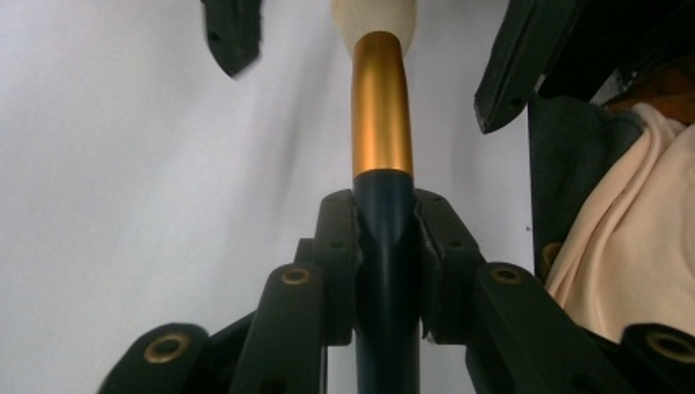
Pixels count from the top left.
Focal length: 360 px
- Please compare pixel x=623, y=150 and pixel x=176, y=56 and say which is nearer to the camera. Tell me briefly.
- Pixel x=176, y=56, I think.
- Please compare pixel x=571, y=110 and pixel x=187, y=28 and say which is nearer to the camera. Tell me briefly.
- Pixel x=187, y=28, I think.
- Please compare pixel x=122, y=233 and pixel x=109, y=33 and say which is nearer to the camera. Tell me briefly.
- Pixel x=122, y=233, I think.
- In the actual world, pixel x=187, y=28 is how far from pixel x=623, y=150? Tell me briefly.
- Roughly 29.7 centimetres.
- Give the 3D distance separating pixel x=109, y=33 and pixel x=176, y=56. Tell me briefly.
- roughly 3.7 centimetres
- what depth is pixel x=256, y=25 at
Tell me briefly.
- The camera is 11.7 centimetres from pixel x=256, y=25.
